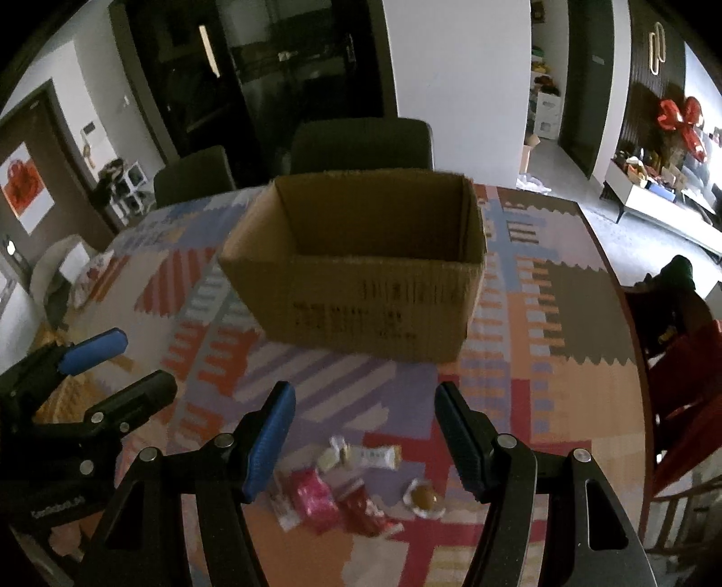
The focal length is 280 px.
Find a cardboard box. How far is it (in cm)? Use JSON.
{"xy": [361, 289], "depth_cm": 21.8}
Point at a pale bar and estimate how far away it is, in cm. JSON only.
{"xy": [377, 457], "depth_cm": 24.5}
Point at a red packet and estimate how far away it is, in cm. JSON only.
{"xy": [361, 504], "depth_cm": 21.3}
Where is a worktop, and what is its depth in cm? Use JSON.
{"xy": [564, 407], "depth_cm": 24.3}
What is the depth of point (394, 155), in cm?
55.5
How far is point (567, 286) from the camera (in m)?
0.332
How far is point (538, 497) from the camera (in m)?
0.196
